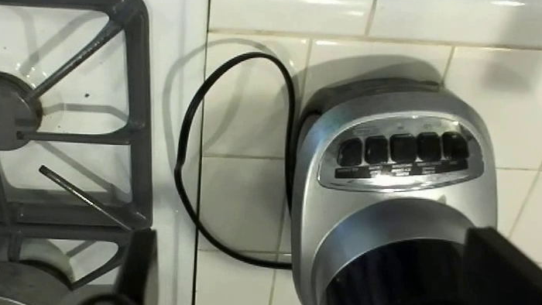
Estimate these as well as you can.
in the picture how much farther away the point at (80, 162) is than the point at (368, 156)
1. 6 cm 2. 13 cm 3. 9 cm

2

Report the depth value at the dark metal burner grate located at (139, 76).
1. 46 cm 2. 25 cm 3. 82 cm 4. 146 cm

1

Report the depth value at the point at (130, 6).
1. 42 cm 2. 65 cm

1

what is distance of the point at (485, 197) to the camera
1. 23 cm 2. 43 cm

2

